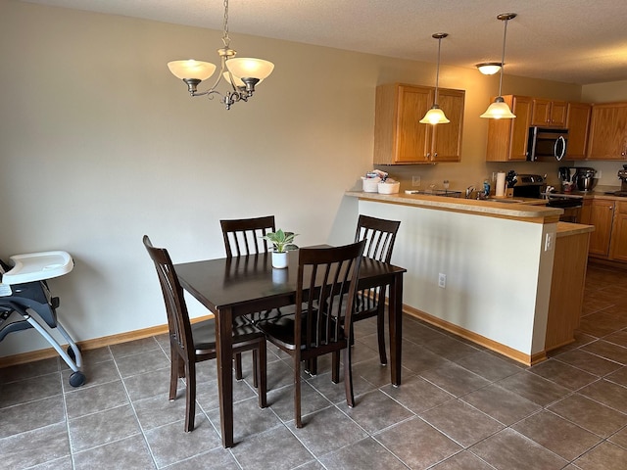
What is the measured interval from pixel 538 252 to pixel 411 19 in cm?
190

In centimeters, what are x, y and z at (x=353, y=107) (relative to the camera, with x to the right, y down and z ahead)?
(39, -127, 430)

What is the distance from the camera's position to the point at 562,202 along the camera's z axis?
5.52m

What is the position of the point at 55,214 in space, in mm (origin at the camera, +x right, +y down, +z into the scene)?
(-1827, -142, 3068)

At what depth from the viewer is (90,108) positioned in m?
3.09

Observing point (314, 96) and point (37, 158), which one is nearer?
point (37, 158)

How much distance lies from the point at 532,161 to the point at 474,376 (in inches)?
145

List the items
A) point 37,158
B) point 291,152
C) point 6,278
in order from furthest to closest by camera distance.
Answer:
point 291,152
point 37,158
point 6,278

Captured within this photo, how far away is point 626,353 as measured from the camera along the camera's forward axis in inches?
127

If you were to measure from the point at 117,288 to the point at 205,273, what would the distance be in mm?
1229

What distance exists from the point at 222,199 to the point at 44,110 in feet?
4.61

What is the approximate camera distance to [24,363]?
10.1 ft

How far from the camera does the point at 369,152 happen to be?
4.50m

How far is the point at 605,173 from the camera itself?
624 cm

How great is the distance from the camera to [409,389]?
273 centimetres

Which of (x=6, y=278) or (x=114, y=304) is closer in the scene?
(x=6, y=278)

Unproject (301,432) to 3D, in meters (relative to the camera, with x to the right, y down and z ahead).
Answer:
(-0.06, 1.05, 2.30)

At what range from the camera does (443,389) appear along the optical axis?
108 inches

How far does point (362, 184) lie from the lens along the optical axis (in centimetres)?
446

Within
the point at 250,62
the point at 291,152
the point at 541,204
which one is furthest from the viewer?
the point at 541,204

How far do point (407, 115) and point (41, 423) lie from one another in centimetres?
383

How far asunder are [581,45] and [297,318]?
3.69m

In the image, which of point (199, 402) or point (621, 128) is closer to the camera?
point (199, 402)
